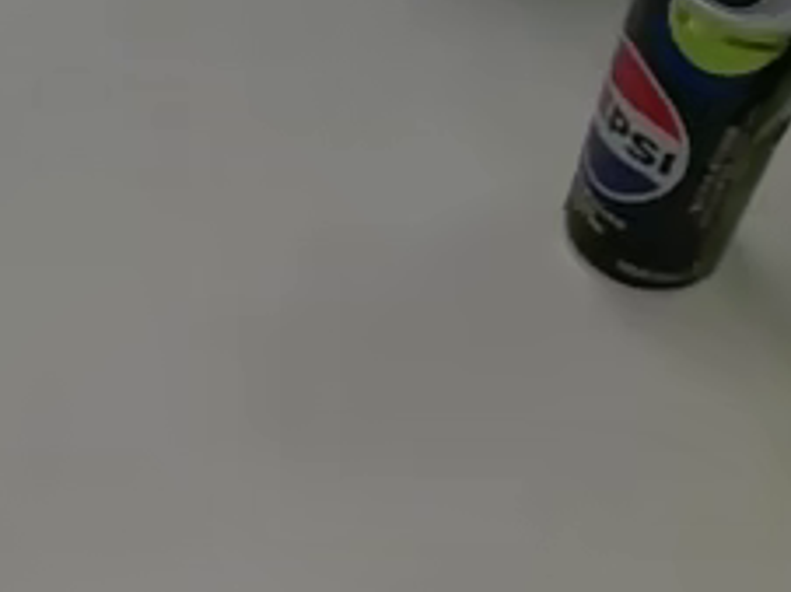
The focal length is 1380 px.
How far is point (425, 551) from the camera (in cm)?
36.0
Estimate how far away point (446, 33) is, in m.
0.469
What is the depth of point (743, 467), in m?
0.387
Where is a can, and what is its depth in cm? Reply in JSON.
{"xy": [726, 19], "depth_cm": 33.2}
